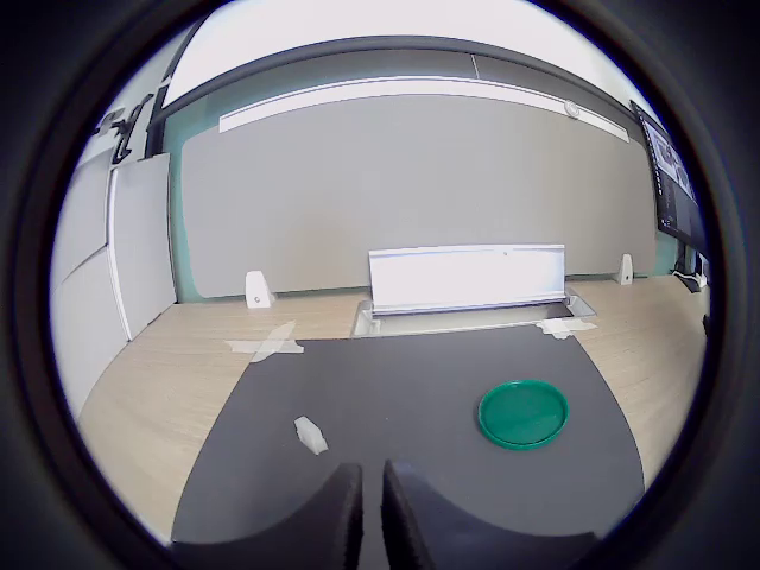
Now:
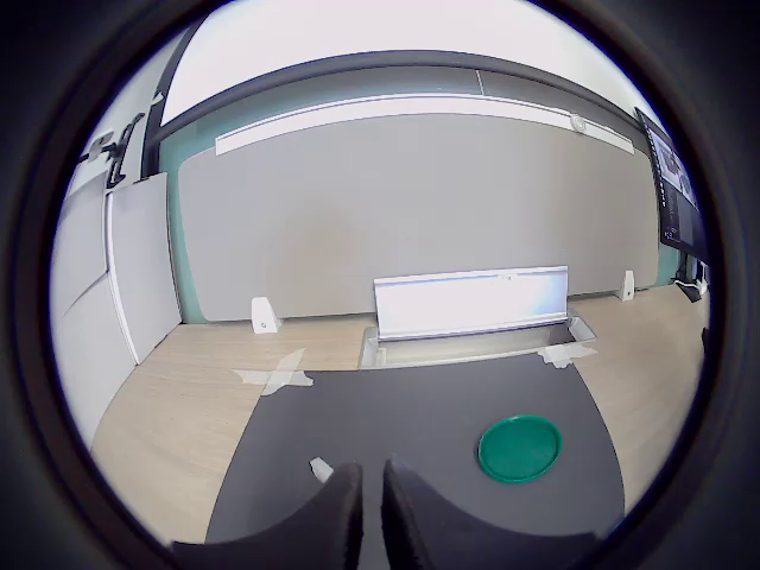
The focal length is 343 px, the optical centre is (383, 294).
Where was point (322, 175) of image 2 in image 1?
[321, 149]
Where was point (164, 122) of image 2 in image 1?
[166, 104]
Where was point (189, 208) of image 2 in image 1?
[190, 184]
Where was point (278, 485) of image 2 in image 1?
[260, 450]
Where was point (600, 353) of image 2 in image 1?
[600, 328]
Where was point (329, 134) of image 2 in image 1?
[329, 112]
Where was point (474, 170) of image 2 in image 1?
[469, 147]
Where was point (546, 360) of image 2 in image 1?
[545, 331]
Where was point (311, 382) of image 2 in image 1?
[302, 350]
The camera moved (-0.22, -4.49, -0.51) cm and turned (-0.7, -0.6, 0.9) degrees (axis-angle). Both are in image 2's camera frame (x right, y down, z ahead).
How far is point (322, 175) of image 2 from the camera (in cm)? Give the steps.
In image 1: (321, 149)
Lens distortion: too large to triangulate
Depth ≈ 43.9 cm
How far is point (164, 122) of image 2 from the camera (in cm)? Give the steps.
In image 1: (166, 104)
Lens distortion: too large to triangulate
Depth ≈ 41.2 cm
